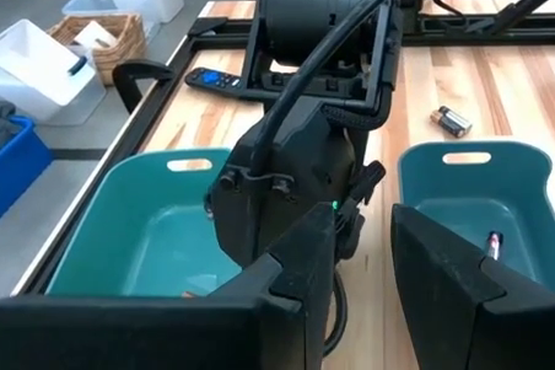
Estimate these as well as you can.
The remaining forward travel before the fingers are even with the teal bin at (143, 252) is 10.2 inches.
Aligning the claw with the teal bin at (143, 252) in the gripper's frame takes 8.1 inches to the left and 7.3 inches down.
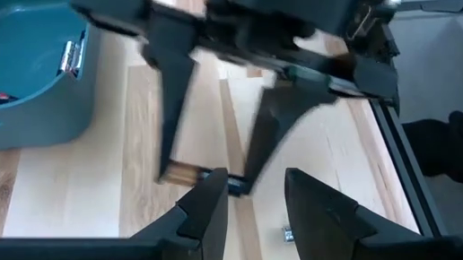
The remaining forward travel before the fingers are even with the teal bin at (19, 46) is 8.5 inches.
Aligning the claw with the teal bin in the gripper's frame takes 9.0 inches to the left and 1.5 inches up.
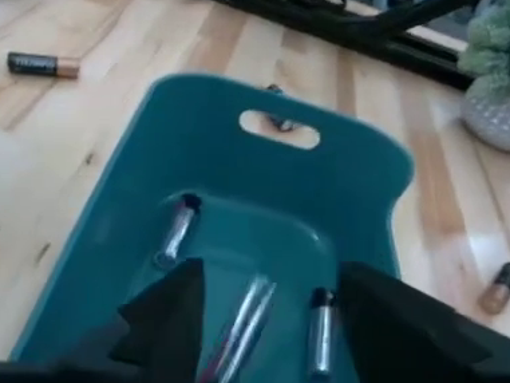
The remaining forward travel before the fingers are even with the silver battery at (189, 208) is 5.7 inches.
Aligning the claw with the black-and-copper battery at (28, 63) in the gripper's frame takes 6.4 inches to the left and 1.8 inches up.
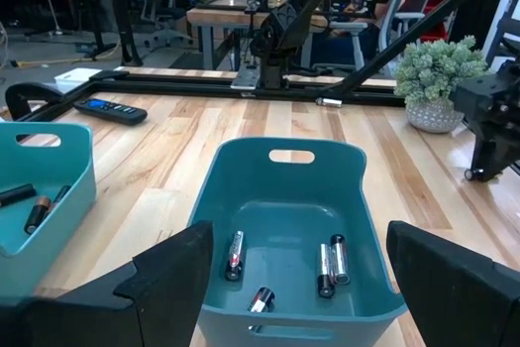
The remaining forward travel before the fingers are even with the silver battery at (339, 244) is 6.5 inches.
Aligning the claw with the silver battery at (339, 244) in the gripper's frame takes 2.0 inches to the right and 4.0 inches down.
